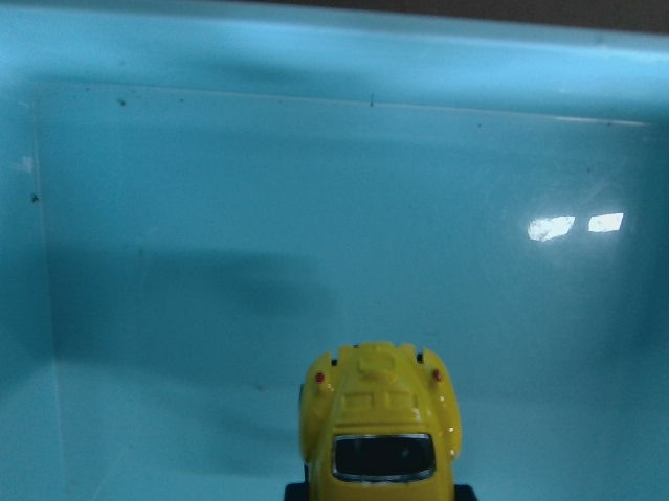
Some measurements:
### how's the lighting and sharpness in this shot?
it's fairly dim and a bit soft, with a couple of bright reflections on the right.

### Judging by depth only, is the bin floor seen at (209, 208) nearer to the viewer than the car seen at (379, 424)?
Nope.

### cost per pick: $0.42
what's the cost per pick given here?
$0.42

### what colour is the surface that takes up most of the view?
light blue

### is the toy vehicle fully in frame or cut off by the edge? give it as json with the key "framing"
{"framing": "cut off"}

